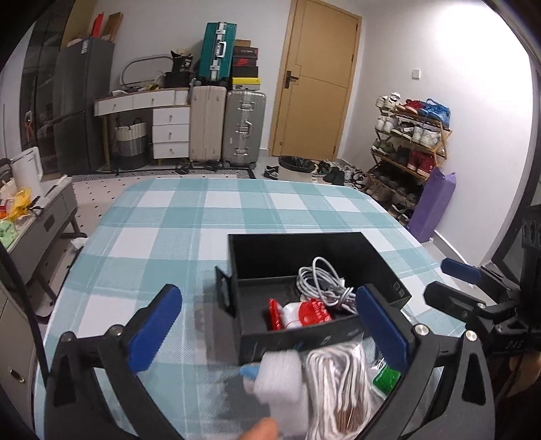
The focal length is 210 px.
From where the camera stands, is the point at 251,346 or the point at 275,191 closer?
the point at 251,346

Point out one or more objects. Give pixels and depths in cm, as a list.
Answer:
- blurred white soft roll [280,375]: 9.8 cm

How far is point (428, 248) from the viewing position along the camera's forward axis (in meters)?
1.20

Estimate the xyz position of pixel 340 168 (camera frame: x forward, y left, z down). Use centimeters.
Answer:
(227.7, -83.9, -66.3)

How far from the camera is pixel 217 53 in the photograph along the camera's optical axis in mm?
1267

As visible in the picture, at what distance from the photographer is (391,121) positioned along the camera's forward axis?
1.33m

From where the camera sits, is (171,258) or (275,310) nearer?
(275,310)

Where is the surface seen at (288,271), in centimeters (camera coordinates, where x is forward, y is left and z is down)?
(26.9, -2.6, 6.1)

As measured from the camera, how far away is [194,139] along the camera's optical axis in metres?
1.66

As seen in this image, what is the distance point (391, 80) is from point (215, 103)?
69.42 inches

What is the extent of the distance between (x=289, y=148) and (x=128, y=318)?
248.8 cm

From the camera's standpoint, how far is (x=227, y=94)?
1.52 m

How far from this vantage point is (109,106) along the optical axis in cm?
121.6

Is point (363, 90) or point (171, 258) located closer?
point (171, 258)

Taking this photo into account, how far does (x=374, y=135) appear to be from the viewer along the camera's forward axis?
6.251 feet

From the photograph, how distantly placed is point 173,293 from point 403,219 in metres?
1.67

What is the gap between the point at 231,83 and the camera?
1.52 meters

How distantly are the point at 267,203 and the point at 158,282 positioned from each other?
0.937ft
